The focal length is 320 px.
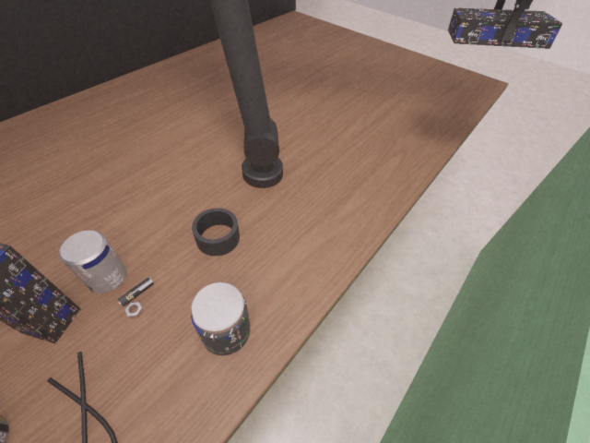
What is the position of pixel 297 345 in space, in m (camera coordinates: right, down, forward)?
(0.004, 0.221, 0.566)

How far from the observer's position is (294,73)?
121.0 cm

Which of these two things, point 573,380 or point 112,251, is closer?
point 573,380

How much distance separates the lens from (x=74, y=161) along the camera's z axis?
33.25 inches

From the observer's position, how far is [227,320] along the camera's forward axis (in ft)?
1.557

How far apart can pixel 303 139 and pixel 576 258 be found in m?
0.691

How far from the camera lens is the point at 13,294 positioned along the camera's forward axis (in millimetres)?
453

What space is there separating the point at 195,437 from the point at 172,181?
1.863 ft

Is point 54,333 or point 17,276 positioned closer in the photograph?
point 17,276

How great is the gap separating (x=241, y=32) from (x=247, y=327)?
503 millimetres

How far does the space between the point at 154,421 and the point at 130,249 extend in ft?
1.115

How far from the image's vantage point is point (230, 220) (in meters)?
0.701

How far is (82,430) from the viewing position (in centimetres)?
46.8

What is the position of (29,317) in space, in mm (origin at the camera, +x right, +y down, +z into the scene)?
(-407, 147, 486)

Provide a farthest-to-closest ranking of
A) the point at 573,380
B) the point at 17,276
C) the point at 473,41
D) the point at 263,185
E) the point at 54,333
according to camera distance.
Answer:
the point at 263,185
the point at 473,41
the point at 54,333
the point at 17,276
the point at 573,380

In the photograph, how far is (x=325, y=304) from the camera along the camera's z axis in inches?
24.38

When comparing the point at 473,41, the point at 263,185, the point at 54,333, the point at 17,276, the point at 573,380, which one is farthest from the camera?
the point at 263,185

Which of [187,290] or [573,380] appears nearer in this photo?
[573,380]

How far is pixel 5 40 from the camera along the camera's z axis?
856 millimetres

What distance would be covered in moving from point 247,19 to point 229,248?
42.7 cm

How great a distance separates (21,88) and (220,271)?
2.834 ft

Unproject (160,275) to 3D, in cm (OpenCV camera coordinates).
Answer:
(-27.1, 10.9, 64.2)

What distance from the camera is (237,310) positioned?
1.593 feet
